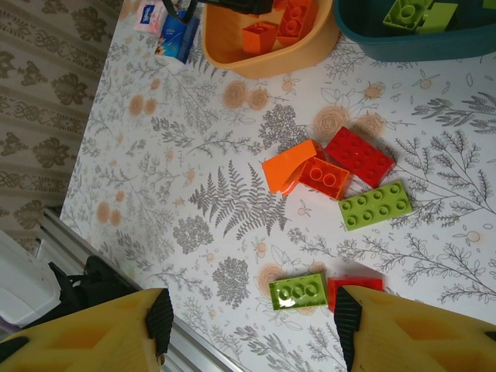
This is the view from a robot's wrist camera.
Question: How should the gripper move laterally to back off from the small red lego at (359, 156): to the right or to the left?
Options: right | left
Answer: left

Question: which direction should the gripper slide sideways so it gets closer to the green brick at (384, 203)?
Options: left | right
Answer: right

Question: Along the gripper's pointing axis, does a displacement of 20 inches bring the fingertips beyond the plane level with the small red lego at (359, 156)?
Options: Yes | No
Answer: Yes

